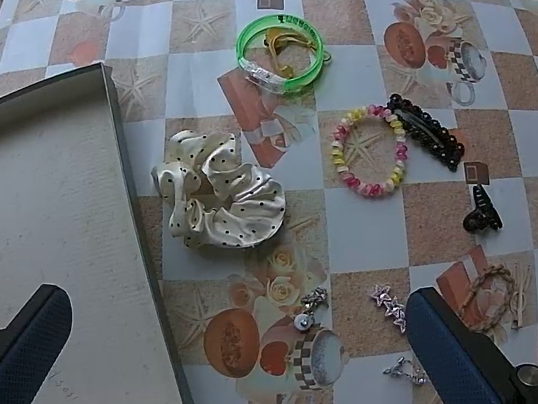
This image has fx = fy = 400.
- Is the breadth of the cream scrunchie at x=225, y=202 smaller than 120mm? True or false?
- true
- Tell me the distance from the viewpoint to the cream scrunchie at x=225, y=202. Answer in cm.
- around 29.4cm
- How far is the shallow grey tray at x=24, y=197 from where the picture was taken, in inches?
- around 12.5in
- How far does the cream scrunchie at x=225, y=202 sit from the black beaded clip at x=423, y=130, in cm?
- around 17.6cm
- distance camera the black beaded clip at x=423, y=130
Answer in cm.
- around 30.9cm
